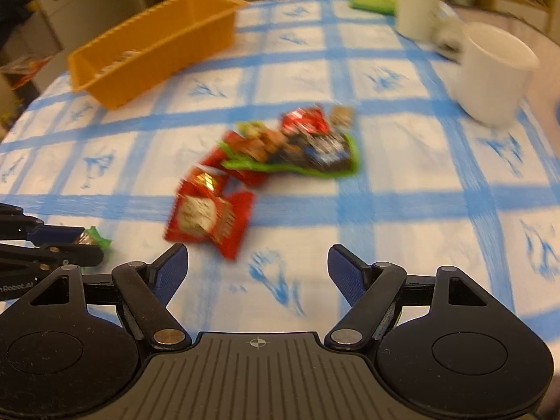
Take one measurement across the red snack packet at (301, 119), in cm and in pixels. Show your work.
Physical size ~ 4.2 cm
Opposite edges: (281, 120), (325, 119)
Apparent size = sqrt((325 - 281)**2 + (120 - 119)**2) = 44 px
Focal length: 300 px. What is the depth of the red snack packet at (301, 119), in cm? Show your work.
Depth = focal length * physical size / apparent size = 300 * 4.2 / 44 = 28.6 cm
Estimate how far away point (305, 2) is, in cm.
51.3
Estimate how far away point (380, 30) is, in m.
0.400
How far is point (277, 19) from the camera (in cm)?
47.6
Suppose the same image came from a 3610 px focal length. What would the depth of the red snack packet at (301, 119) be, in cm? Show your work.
Depth = focal length * physical size / apparent size = 3610 * 4.2 / 44 = 344.6 cm
